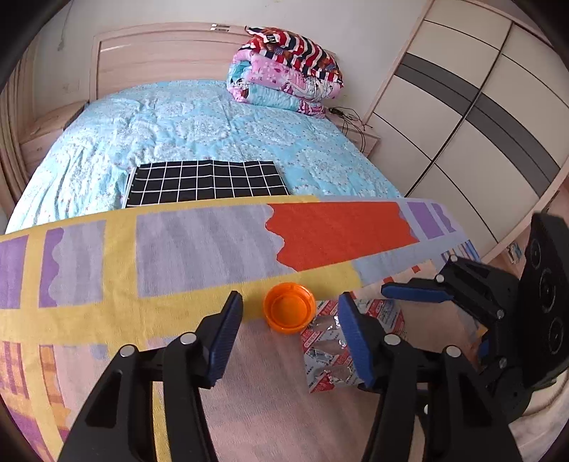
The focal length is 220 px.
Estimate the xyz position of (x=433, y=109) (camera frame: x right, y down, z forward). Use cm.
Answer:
(116.9, -109.6, 124.5)

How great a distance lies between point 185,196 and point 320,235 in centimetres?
43.3

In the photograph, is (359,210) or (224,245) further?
(359,210)

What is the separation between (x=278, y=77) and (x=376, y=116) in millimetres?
1271

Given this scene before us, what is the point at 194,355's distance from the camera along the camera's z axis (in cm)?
6.8

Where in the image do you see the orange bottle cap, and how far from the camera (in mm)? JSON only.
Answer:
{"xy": [289, 307], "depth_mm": 127}

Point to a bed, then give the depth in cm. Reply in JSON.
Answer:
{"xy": [199, 124], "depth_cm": 72.9}

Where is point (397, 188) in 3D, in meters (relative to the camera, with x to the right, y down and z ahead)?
(0.956, -0.491, 1.744)

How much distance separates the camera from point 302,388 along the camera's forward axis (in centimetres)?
10.6

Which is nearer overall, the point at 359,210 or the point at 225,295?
the point at 225,295

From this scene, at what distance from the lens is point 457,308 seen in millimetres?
193

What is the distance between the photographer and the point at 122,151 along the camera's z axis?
19.89 inches

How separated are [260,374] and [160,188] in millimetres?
535

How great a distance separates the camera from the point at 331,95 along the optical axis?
3.776 ft

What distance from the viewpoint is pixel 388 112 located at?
1.639 meters

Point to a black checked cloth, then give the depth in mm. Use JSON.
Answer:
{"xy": [206, 181], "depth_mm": 536}

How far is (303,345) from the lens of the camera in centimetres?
12.2

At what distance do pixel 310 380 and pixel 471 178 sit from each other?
1.761 meters

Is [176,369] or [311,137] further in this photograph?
[311,137]

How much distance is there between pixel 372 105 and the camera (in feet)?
5.643
